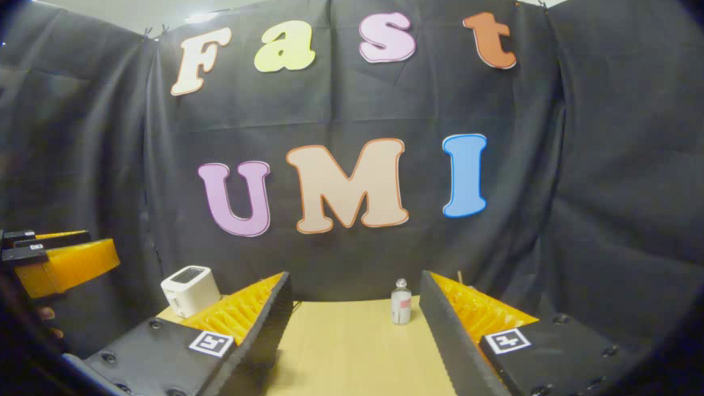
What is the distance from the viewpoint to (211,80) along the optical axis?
810 mm

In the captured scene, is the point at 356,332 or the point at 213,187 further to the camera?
the point at 213,187

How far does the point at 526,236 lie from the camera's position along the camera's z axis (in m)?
0.89

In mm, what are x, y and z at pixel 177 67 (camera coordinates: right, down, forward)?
(-768, -608, 785)

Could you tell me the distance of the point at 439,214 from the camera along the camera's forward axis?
850 mm

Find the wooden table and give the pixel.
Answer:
(356,373)

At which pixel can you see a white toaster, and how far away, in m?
(189,288), 0.716 m

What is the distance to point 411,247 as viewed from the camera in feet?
2.86

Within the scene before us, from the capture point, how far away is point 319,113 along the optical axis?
794 millimetres

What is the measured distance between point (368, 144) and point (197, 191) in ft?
2.23

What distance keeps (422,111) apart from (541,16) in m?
0.90

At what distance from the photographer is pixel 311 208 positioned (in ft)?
2.78

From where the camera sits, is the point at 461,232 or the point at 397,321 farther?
the point at 461,232

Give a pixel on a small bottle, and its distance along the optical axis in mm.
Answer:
(400,304), 714 mm

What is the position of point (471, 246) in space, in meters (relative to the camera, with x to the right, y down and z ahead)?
(0.441, 0.214, 0.877)

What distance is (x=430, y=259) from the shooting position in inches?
34.80

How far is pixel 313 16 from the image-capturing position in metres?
0.74

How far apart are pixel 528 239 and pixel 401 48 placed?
3.259 feet

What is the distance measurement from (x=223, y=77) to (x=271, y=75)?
0.706 feet
